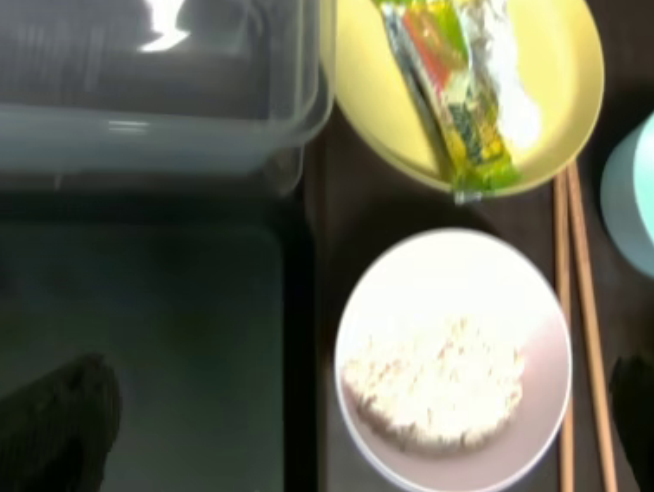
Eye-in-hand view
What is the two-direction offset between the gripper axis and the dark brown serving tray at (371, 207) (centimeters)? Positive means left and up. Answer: [-0.5, -7.8]
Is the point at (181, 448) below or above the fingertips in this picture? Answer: below
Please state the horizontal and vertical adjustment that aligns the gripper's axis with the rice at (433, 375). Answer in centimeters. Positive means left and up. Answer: [-3.7, -14.5]
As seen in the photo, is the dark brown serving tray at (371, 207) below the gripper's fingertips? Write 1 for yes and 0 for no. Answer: 0
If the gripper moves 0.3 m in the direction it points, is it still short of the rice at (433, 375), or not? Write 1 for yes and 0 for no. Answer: 0
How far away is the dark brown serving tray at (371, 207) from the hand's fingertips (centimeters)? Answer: 22.0
